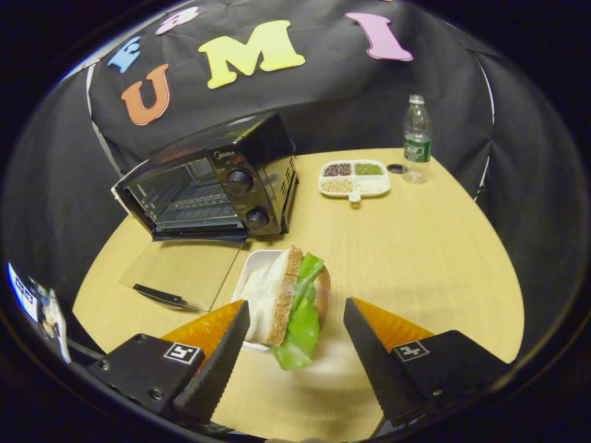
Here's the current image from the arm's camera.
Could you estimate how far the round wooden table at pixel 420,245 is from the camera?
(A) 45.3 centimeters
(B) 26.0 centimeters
B
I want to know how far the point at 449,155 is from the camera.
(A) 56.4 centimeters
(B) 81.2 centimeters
A
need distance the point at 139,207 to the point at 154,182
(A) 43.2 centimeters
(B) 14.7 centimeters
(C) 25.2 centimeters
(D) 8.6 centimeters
D
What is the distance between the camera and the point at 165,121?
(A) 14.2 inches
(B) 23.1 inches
B
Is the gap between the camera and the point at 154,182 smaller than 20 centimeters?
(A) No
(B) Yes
A
